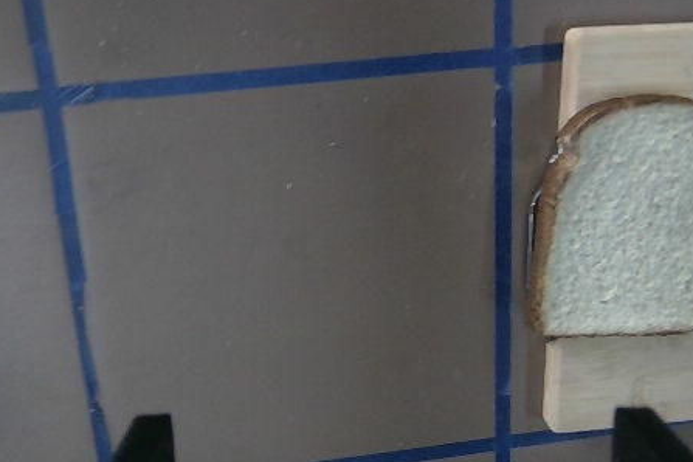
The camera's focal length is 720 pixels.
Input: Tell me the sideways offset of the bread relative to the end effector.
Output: Right 5.8 inches.
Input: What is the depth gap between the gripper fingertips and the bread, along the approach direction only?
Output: About 8.9 inches.
